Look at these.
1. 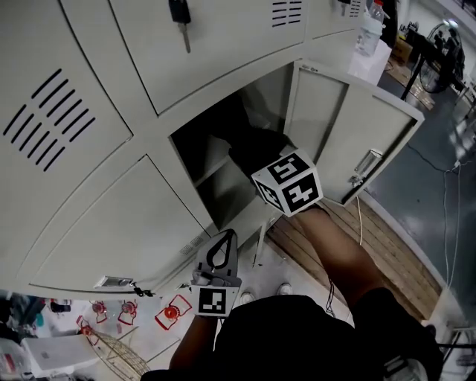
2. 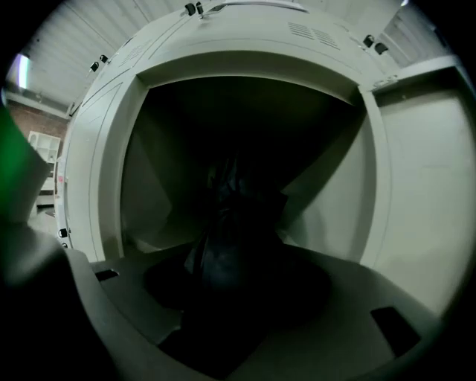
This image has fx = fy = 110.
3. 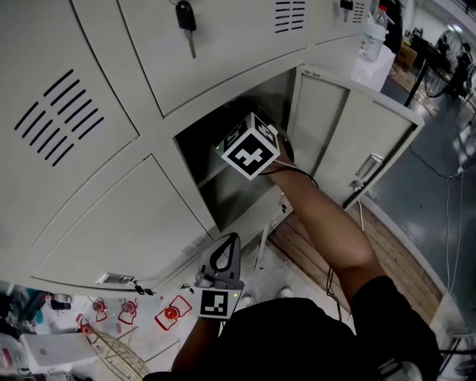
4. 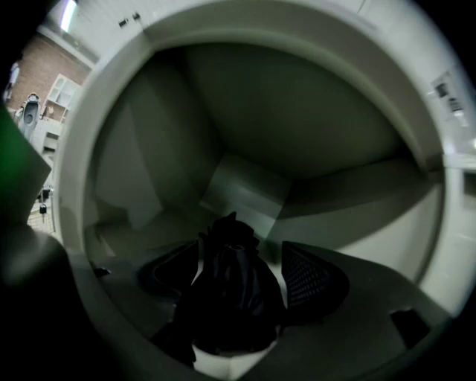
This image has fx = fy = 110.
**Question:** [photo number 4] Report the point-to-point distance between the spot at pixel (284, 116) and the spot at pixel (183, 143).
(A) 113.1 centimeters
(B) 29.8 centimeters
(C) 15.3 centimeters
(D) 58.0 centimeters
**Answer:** (C)

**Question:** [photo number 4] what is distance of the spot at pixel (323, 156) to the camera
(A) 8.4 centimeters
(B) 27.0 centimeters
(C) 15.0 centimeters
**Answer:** (C)

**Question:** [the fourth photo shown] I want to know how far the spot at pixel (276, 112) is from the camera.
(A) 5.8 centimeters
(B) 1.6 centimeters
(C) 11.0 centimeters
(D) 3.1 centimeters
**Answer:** (C)

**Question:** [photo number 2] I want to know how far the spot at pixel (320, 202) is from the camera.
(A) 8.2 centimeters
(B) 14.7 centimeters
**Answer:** (B)

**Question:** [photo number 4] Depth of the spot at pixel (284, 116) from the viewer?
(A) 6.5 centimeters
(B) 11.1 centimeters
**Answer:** (B)

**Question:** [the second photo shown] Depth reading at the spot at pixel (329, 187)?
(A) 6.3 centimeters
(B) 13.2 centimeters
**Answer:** (B)

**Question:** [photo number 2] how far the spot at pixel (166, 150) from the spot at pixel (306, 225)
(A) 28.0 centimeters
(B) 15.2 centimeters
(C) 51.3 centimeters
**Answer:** (A)

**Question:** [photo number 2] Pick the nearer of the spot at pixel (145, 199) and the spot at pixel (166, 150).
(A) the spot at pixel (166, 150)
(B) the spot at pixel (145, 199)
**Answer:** (B)

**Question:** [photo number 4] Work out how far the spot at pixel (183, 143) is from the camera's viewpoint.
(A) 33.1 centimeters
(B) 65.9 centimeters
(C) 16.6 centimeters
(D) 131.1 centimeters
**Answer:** (C)

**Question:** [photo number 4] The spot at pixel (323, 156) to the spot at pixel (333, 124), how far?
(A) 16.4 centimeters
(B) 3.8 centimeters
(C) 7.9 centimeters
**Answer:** (C)

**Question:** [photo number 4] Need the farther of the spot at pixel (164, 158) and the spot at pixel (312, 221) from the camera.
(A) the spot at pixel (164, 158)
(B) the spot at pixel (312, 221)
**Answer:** (B)

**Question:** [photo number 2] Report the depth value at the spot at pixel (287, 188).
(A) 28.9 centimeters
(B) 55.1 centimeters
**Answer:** (A)

